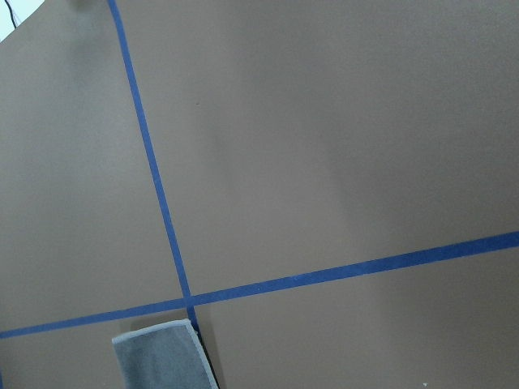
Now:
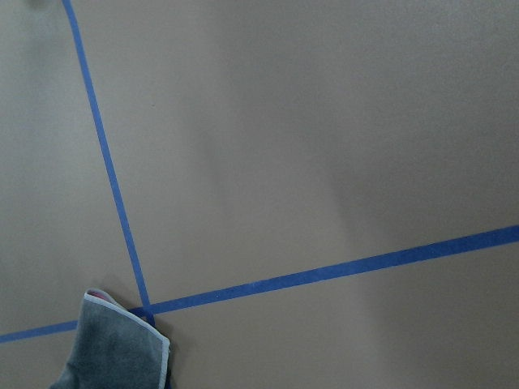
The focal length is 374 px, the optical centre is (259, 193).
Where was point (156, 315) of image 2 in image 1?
[196, 307]
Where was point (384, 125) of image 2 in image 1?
[431, 123]
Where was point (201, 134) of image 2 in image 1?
[245, 132]
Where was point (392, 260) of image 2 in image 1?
[437, 255]
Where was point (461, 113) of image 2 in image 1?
[509, 113]
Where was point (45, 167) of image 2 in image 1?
[88, 163]
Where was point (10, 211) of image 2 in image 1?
[53, 205]
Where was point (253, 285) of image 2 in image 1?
[295, 278]
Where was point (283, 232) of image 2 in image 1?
[326, 227]
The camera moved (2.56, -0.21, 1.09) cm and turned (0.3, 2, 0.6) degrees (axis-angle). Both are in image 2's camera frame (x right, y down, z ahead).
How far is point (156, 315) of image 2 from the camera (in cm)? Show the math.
Match in image 1: (196, 307)
Lens distortion: small
With the camera's turn undone = (196, 307) rotated by (-0.3, -2, -0.6) degrees = (184, 311)
Shift in x = 184 - 156 = 28 px
Pixels from centre = 184 - 259 = -75 px
Depth = (focal length * move right - pixels from centre * move ahead) / shift = (374 * 2.56 - (-75) * 1.09) / 28 = (957.44 - (-81.75)) / 28 = 1039.19 / 28 = 37.1 cm
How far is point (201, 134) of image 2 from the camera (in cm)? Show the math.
Match in image 1: (245, 132)
Lens distortion: small
With the camera's turn undone = (245, 132) rotated by (-0.3, -2, -0.6) degrees = (231, 134)
Shift in x = 231 - 201 = 30 px
Pixels from centre = 231 - 259 = -28 px
Depth = (focal length * move right - pixels from centre * move ahead) / shift = (374 * 2.56 - (-28) * 1.09) / 30 = (957.44 - (-30.52)) / 30 = 987.96 / 30 = 32.9 cm
